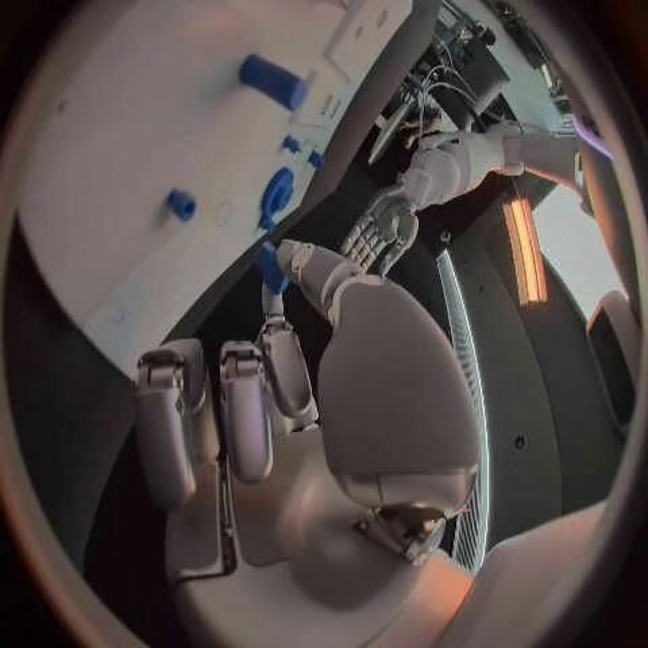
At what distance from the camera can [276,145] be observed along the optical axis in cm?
15.0

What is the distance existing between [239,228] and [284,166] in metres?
0.085

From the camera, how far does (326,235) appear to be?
1116 millimetres

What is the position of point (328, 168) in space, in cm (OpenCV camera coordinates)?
(2.7, -31.2, 39.3)

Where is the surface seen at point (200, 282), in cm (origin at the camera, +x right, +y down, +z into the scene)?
(-13.3, -3.8, 18.1)

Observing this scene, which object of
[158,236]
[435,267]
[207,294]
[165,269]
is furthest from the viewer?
[435,267]

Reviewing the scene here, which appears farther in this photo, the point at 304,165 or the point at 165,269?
the point at 304,165

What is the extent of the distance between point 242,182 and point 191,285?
99 millimetres

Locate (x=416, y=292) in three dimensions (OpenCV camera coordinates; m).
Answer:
(0.909, -0.237, 1.541)

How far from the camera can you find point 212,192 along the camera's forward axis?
0.382 feet

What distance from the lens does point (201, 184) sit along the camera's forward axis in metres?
0.099

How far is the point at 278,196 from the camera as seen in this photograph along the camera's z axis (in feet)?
0.692

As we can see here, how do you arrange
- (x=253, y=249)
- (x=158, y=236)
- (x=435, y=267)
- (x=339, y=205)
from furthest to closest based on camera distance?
1. (x=435, y=267)
2. (x=339, y=205)
3. (x=253, y=249)
4. (x=158, y=236)

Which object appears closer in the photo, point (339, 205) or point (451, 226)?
point (339, 205)

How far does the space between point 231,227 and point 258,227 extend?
74mm

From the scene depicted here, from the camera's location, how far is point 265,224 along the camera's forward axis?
0.780 feet

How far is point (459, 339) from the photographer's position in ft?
5.043

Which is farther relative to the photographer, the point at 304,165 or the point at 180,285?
the point at 304,165

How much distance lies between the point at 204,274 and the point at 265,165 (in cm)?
11.6

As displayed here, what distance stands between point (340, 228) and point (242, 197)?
120.2 centimetres

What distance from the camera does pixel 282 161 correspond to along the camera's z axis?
0.185 meters

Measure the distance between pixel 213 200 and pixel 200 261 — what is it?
0.184ft

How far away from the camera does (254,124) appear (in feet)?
0.340
